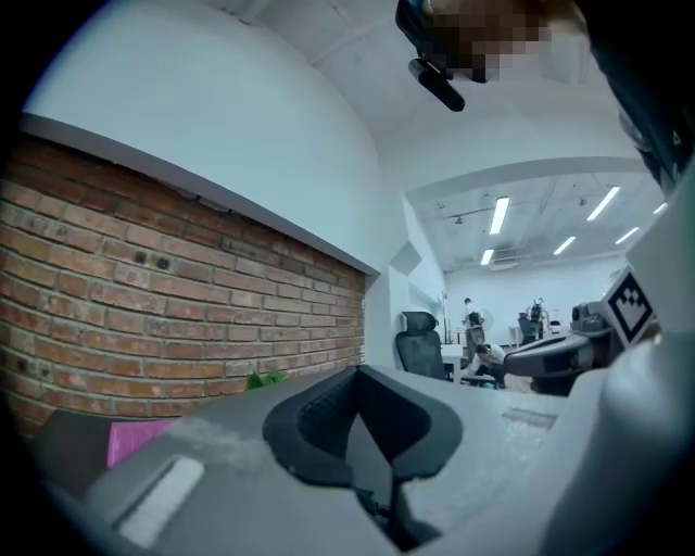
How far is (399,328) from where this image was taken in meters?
1.065

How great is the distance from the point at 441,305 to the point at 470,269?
204.4 centimetres

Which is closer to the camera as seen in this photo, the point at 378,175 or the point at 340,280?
the point at 340,280

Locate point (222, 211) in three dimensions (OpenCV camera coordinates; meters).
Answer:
(-0.445, -0.242, 0.453)

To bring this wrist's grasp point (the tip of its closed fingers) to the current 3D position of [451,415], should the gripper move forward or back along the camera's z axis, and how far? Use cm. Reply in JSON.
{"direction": "back", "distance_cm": 6.2}

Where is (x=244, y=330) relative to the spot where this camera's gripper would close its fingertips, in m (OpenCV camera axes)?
(-0.366, 0.114, 0.373)

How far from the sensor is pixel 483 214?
2.579 meters

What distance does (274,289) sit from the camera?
23.60 inches

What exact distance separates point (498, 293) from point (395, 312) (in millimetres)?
4747

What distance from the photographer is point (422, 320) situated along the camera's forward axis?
3.720ft

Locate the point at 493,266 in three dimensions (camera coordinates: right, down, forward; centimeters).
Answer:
(422.9, -43.1, 395.9)

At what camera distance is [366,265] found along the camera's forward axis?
969mm

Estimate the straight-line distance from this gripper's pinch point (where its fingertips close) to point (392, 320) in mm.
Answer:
957

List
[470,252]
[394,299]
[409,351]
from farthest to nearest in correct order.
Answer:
[470,252], [394,299], [409,351]

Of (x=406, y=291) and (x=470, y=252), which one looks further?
(x=470, y=252)

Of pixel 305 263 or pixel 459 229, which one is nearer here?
pixel 305 263

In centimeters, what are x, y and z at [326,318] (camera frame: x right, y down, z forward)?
(-12.6, 19.1, 80.7)

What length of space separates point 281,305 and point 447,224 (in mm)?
3576

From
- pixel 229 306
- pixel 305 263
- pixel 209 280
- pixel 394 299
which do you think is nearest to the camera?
pixel 209 280

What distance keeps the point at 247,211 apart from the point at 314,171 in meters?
0.387

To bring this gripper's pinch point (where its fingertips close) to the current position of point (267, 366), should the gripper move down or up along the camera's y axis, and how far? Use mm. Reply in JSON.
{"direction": "down", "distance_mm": 260}

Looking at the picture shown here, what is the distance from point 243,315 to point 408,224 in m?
1.125

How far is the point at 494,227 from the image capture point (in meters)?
2.712

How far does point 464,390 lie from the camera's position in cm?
6.4

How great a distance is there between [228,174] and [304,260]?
463mm

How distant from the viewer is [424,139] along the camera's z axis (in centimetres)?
121.6

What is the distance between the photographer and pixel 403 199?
1163 millimetres
